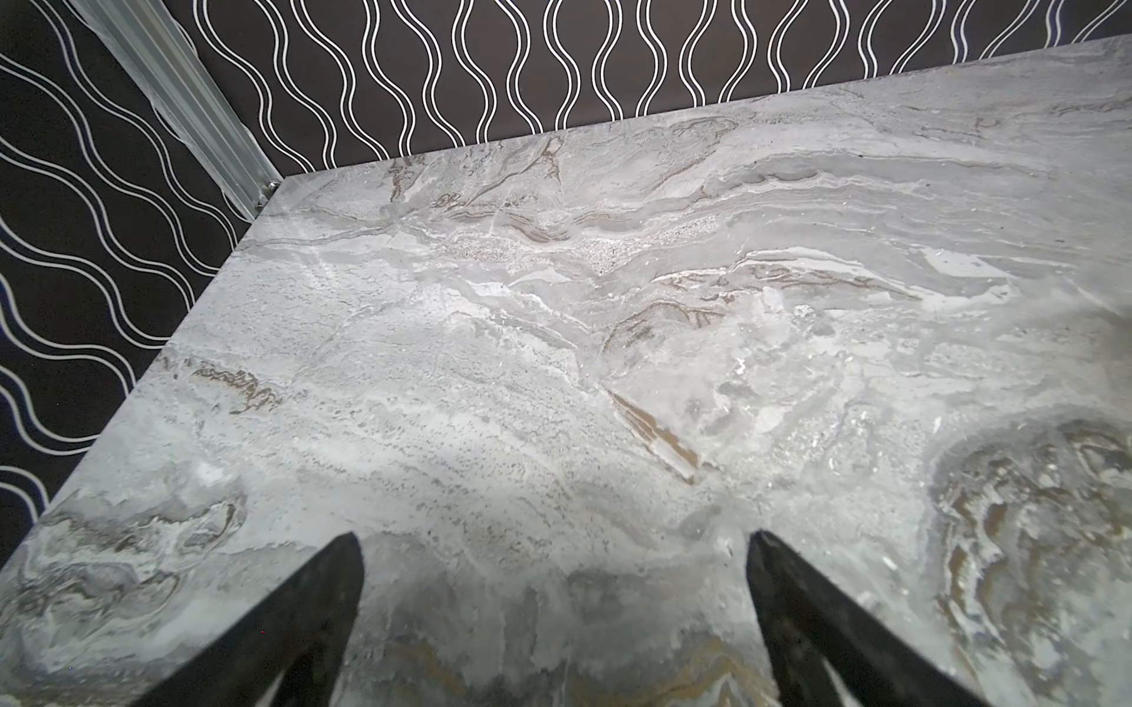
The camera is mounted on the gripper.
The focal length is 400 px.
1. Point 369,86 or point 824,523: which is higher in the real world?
point 369,86
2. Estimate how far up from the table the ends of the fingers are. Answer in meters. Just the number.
0.056
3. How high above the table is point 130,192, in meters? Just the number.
0.040
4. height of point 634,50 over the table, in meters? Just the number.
0.037
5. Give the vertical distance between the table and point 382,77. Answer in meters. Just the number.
0.051
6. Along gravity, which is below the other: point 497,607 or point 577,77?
point 497,607
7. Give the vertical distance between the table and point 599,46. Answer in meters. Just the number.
0.045
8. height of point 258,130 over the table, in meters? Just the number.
0.029
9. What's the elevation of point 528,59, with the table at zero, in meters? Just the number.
0.045
